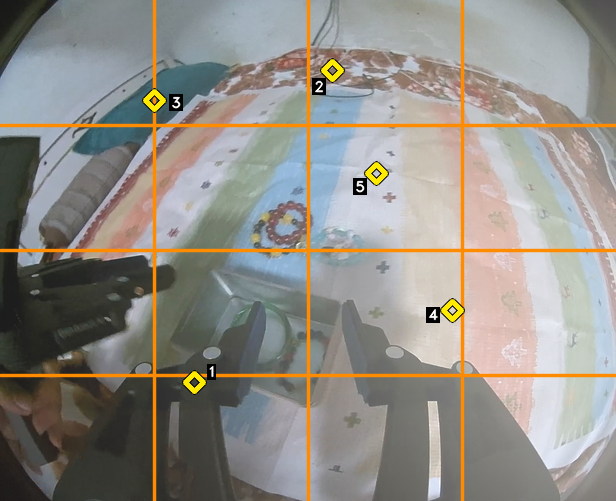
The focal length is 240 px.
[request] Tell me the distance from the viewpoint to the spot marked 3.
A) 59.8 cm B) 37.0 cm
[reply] A
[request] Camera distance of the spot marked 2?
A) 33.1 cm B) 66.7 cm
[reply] B
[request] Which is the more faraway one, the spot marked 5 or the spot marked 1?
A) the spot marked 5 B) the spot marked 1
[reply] A
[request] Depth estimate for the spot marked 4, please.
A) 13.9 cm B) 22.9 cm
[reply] B
